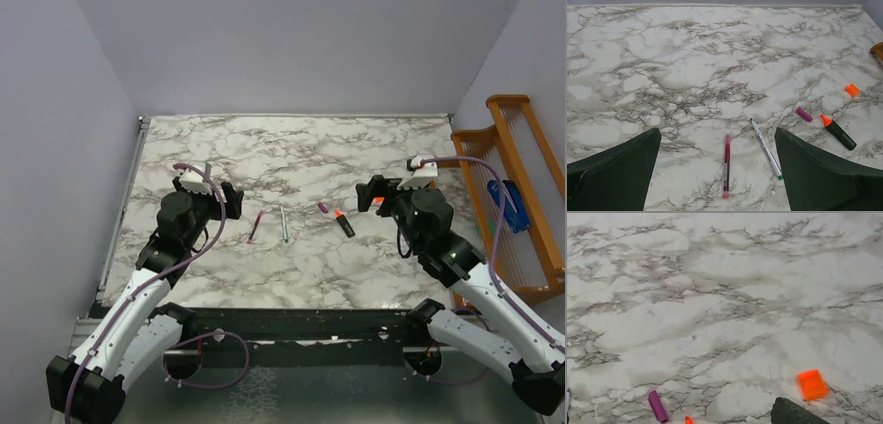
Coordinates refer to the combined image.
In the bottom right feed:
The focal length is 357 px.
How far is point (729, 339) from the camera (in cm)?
46.7
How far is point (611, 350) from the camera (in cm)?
49.8
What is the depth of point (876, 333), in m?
0.43
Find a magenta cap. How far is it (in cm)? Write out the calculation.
Location: (658, 406)
Edge pixels: (650, 391), (664, 423)
Size in pixels = sqrt((664 - 650)**2 + (423 - 391)**2) = 35 px
True size ~ 4.4 cm
Depth = focal length * true size / size in pixels = 357 * 4.4 / 35 = 44.9 cm
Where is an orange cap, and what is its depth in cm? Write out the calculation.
Location: (811, 384)
Edge pixels: (808, 371), (817, 399)
Size in pixels = sqrt((817 - 808)**2 + (399 - 371)**2) = 29 px
True size ~ 3.4 cm
Depth = focal length * true size / size in pixels = 357 * 3.4 / 29 = 41.9 cm
